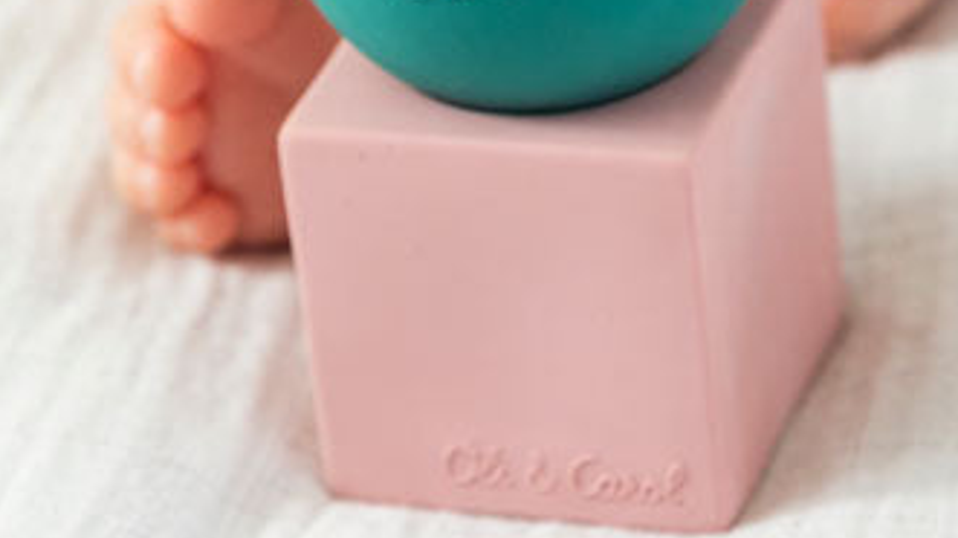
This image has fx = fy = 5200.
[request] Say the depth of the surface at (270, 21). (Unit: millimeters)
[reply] 645
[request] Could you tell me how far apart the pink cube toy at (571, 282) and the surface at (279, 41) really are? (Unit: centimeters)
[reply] 7.3
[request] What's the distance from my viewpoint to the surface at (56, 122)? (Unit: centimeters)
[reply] 68.0
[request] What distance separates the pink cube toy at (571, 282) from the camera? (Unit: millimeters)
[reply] 589
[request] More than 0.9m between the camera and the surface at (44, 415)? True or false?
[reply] False.
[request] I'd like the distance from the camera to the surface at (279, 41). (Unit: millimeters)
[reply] 648
